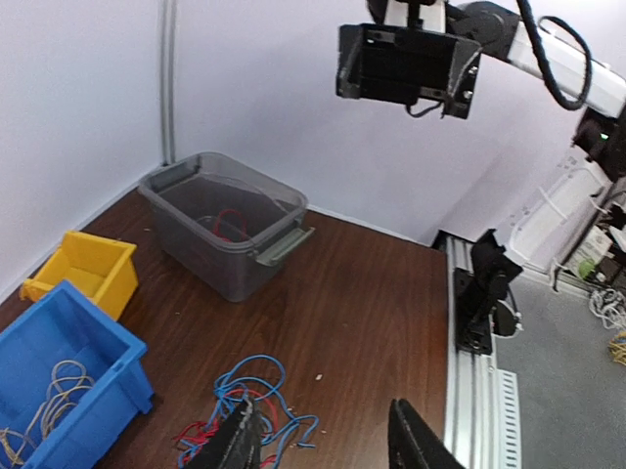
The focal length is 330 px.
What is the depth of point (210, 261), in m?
0.440
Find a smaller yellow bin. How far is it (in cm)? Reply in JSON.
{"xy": [96, 263], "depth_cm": 44.2}
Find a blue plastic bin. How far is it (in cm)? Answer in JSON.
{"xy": [62, 327], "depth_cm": 31.4}
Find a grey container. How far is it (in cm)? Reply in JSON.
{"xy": [227, 220], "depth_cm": 60.9}
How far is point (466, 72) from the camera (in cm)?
20.6
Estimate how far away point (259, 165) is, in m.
0.746
